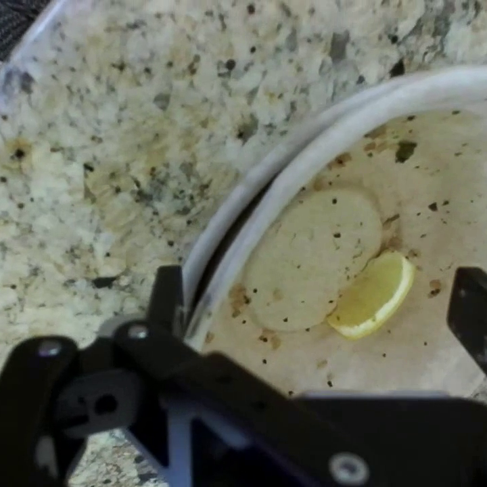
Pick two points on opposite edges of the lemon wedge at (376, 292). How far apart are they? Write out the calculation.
Actual size ≈ 5.6 cm
Endpoints: (337, 332), (409, 260)
Size in the image = √((409 − 337)² + (332 − 260)²) = 102 px
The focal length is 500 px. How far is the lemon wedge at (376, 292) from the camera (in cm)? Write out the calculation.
Distance from the camera = focal length × actual size / size in the image = 500 × 5.6 / 102 = 27.5 cm
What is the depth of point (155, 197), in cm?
21.9
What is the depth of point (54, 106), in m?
0.186
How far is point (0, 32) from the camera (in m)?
0.261
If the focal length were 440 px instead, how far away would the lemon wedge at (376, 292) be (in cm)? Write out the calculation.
Distance from the camera = focal length × actual size / size in the image = 440 × 5.6 / 102 = 24.2 cm
